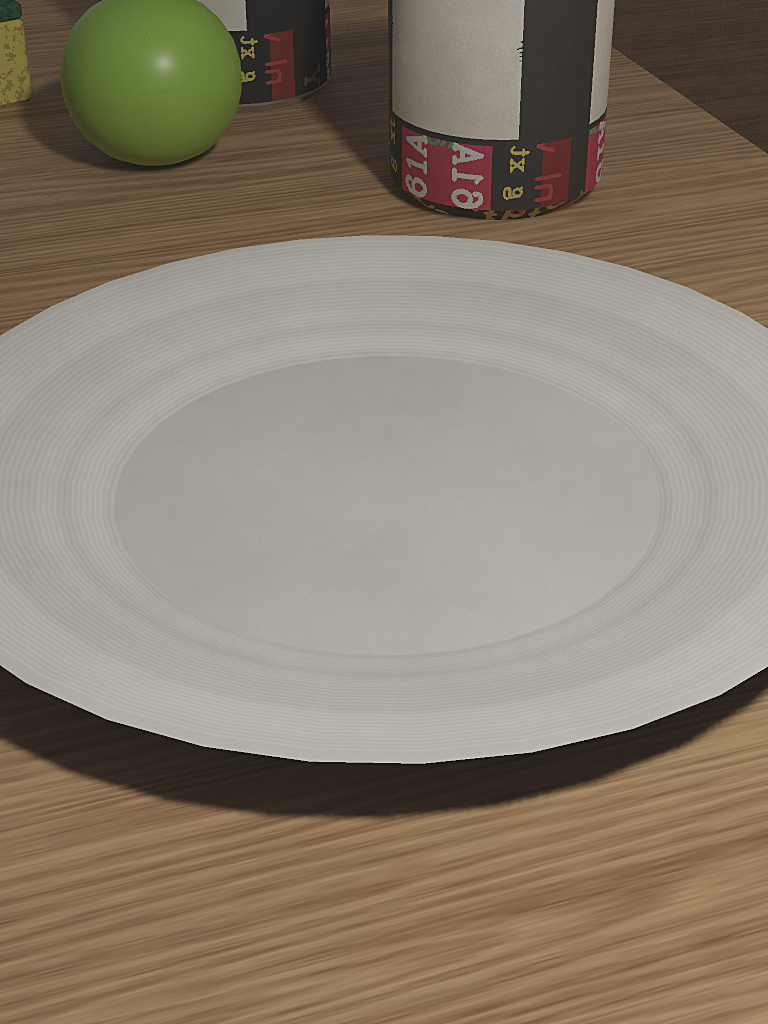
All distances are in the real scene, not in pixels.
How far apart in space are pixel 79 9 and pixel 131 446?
40.4cm

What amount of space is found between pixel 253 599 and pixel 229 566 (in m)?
0.014

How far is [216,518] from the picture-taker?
386 millimetres

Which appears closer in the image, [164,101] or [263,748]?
[263,748]

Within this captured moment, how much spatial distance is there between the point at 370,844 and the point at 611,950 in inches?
1.95

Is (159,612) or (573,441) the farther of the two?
(573,441)

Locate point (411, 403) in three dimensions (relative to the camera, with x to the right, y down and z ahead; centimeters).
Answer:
(0.7, -2.9, 43.1)

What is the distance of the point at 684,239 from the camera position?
1.731 ft

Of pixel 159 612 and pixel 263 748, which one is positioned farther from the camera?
pixel 159 612

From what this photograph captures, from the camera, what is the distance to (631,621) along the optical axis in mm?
343

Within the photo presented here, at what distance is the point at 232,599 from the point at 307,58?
0.333 metres

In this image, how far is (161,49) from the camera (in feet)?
1.784

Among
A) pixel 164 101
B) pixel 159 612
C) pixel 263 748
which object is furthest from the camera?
pixel 164 101

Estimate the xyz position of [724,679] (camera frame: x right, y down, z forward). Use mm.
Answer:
(66, 33, 312)

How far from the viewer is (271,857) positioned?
299 millimetres

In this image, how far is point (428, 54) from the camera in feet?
1.685

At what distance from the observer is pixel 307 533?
0.380m

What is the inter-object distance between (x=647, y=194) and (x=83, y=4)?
0.328 metres

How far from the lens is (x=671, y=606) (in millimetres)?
345

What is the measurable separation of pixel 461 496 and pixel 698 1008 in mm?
155

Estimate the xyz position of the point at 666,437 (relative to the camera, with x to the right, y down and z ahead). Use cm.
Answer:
(7.2, -1.9, 41.1)

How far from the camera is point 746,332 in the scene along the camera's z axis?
1.423ft

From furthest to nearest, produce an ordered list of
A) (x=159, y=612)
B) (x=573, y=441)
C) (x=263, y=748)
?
(x=573, y=441), (x=159, y=612), (x=263, y=748)
